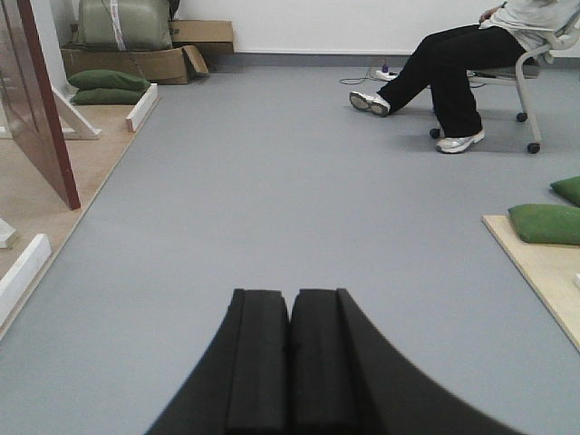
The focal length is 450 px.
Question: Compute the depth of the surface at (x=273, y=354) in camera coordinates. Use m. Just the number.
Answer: 0.11

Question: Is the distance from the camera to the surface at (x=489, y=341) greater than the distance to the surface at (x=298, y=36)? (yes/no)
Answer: No

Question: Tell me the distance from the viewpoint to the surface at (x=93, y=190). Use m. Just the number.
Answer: 1.97

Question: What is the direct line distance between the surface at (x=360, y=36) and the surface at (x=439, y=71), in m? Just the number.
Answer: 1.67

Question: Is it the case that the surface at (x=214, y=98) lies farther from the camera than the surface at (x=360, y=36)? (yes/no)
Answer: No

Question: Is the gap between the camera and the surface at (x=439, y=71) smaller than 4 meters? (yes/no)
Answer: Yes

